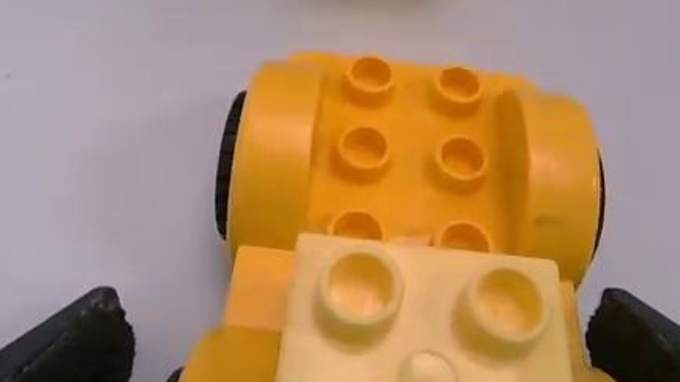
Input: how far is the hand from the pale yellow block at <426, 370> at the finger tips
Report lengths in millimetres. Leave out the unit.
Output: 31
